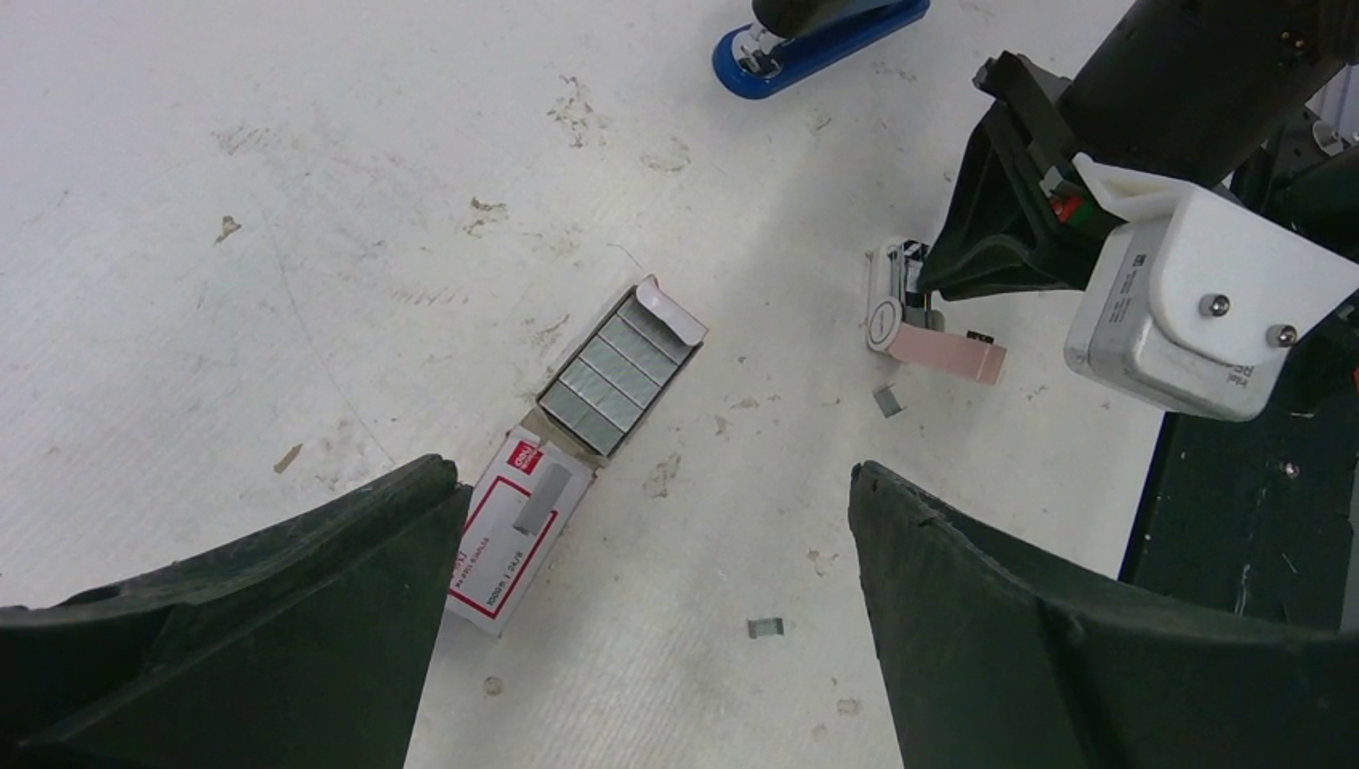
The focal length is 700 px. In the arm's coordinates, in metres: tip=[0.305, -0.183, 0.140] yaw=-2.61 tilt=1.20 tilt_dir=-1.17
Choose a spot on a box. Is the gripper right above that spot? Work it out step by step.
Box: pixel (536, 481)
Where the gripper would land: (568, 524)
Error right in the picture ~ -0.013 m
Error up in the picture ~ 0.015 m
Picture right, in the arm's axes = (cos(yaw), sin(yaw)) = (cos(-2.61), sin(-2.61)) = (-0.862, -0.507)
Picture up, in the arm's axes = (-sin(yaw), cos(yaw)) = (0.507, -0.862)
Move = error right * picture right + error up * picture up = -0.013 * (-0.862, -0.507) + 0.015 * (0.507, -0.862) = (0.019, -0.006) m
New position = tip + move = (0.305, -0.183) + (0.019, -0.006) = (0.324, -0.189) m
Distance to move = sqrt(0.019**2 + (-0.006)**2) = 0.01992 m
Lined up (within 0.02 m)? 0.01992 < 0.02, so yes
